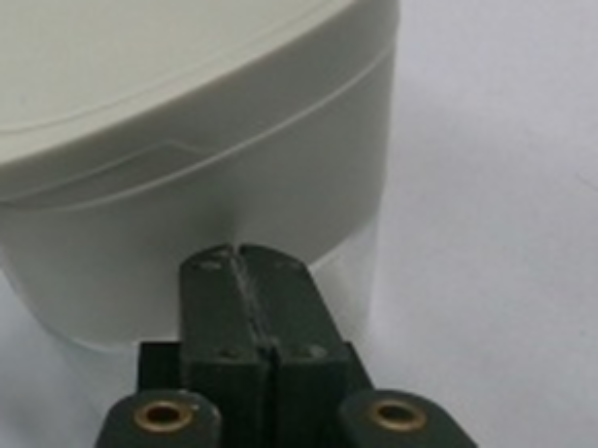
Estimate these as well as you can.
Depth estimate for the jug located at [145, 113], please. 3.9 in
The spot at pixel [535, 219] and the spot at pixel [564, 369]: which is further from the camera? the spot at pixel [535, 219]
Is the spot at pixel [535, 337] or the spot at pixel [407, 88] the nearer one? the spot at pixel [535, 337]
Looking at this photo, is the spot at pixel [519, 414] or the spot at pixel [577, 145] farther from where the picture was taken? the spot at pixel [577, 145]
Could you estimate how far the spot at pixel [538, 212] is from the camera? 8.4 in
